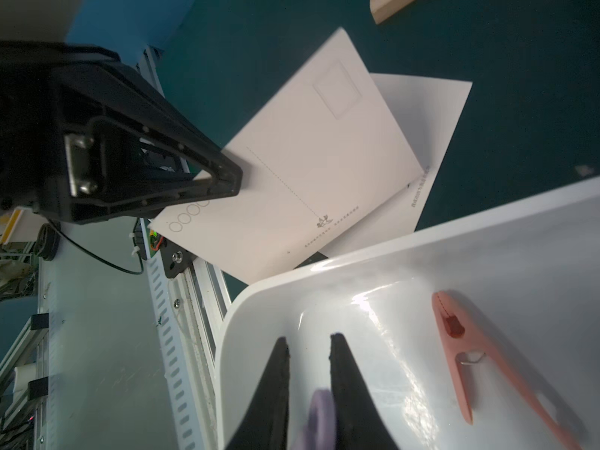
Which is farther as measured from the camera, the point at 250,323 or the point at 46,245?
the point at 46,245

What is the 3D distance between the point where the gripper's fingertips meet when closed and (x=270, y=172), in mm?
87

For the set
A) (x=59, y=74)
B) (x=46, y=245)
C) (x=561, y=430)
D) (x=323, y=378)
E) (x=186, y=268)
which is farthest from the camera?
(x=46, y=245)

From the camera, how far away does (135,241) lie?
1.259 feet

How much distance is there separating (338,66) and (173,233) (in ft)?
0.415

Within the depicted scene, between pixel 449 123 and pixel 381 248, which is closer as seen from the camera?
pixel 381 248

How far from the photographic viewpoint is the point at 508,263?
0.139m

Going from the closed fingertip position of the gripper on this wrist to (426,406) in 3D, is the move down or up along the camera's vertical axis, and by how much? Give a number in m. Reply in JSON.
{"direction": "down", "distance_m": 0.055}

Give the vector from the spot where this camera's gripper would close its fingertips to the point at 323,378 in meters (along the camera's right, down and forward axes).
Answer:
(0.005, -0.005, -0.024)

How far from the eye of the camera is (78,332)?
0.456 metres

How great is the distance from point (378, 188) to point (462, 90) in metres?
0.085

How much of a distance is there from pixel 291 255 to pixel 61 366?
0.557m

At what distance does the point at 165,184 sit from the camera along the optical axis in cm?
13.2

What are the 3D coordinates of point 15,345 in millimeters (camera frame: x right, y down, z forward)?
(-635, 250, 589)

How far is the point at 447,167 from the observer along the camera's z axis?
163 mm

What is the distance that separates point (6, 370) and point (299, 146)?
2.987 ft

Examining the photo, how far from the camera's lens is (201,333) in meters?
0.279

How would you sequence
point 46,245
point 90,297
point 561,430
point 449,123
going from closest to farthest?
point 561,430 < point 449,123 < point 90,297 < point 46,245

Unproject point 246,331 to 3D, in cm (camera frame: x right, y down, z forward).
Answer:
(-3.6, 6.8, 17.9)

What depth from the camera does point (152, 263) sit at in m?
0.348

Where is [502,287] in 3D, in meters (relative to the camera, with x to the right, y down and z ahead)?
(0.112, 0.032, 0.139)

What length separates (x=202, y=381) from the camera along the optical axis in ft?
0.874

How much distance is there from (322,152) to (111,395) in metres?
0.434

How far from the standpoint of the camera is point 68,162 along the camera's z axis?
110 millimetres

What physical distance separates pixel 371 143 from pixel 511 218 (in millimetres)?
73

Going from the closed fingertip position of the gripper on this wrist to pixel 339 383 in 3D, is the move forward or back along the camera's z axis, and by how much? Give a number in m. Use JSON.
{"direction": "back", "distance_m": 0.032}
